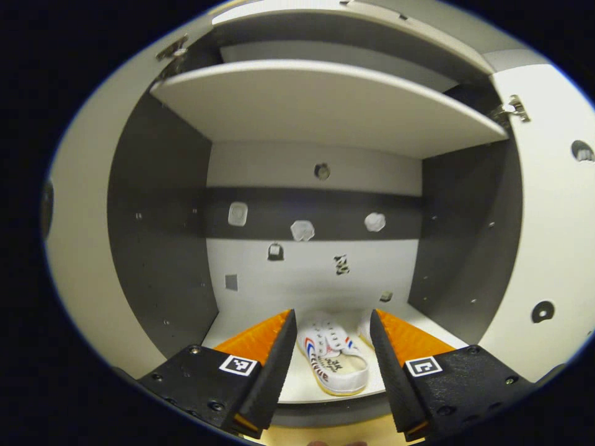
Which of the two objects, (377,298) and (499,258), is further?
(377,298)

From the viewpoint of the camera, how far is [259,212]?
0.396 meters

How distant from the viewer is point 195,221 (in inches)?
13.67

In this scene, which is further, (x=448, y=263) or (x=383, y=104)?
(x=448, y=263)

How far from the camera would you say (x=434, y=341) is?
0.074m

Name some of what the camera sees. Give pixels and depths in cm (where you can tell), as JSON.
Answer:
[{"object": "white shoe", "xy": [331, 365], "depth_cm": 21.5}, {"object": "shelf", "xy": [324, 106], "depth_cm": 21.8}, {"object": "cabinet", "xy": [156, 204]}]

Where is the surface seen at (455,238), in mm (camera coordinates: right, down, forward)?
(302, 33, 293)

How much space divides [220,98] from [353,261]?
0.419 metres

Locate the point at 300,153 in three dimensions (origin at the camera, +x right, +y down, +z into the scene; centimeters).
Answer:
(0.1, -16.2, 38.5)

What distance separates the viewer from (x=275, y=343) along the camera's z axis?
0.098m

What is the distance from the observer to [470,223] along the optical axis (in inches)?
10.04

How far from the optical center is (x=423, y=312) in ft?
1.189

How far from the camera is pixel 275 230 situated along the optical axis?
40.0 cm

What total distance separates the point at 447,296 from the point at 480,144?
1.150 feet

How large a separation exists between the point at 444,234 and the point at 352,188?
0.747 ft

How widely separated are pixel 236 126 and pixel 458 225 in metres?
0.457

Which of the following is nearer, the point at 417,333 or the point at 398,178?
the point at 417,333

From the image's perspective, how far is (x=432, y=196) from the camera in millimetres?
368
